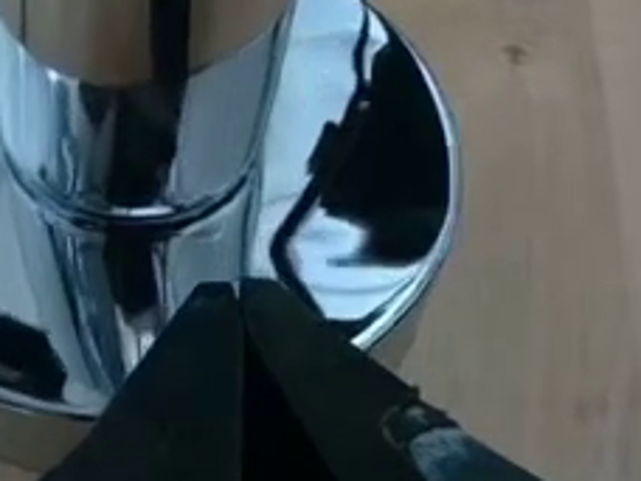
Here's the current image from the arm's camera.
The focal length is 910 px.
Could you estimate how far the surface at 366,409 is from the camera in mm?
76 mm
Looking at this photo, what's the depth of the surface at 361,302 in mm?
121 mm
Range to the surface at 490,1 in mm?
200 mm
How far into the scene is the surface at 201,215, counting from the camera in mm?
118 mm
Using depth, how far is the surface at 366,409 from the surface at 201,215 in mm?
49 mm
Can you tell me whether the surface at 153,274 or the surface at 324,80 is closer to the camera?
the surface at 153,274
Measure the surface at 324,80 to the surface at 414,263, straight line. Report lengths in mm.
34 mm
Under 200 mm from the camera, the surface at 414,263?
yes
